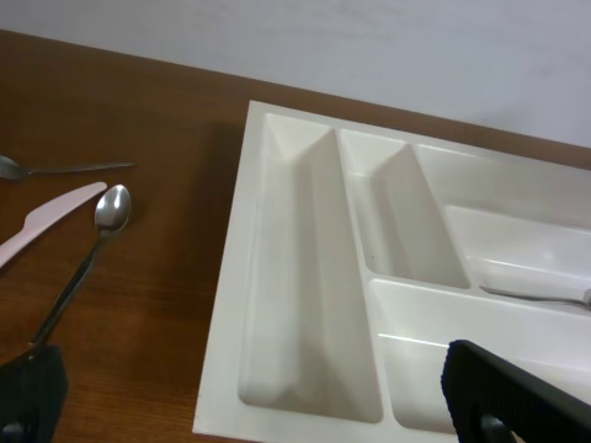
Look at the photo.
**If you had to point to where the thin metal handle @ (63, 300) isn't, would you point right or left of centre?**
right

**Which side of the frame, right or left, is free of the thin metal handle?**
right

